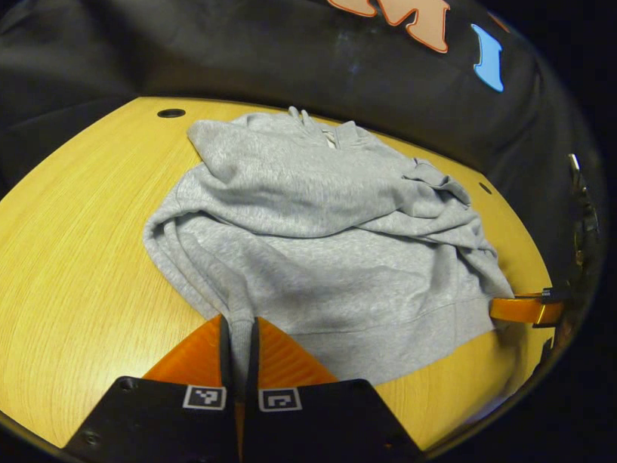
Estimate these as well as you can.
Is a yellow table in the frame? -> yes
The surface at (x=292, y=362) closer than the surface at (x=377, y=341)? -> yes
